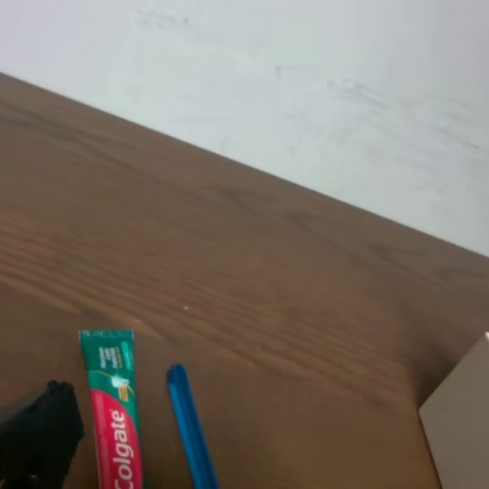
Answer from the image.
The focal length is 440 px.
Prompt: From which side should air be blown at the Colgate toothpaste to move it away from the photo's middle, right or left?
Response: right

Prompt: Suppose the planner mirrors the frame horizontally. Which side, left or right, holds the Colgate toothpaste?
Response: right

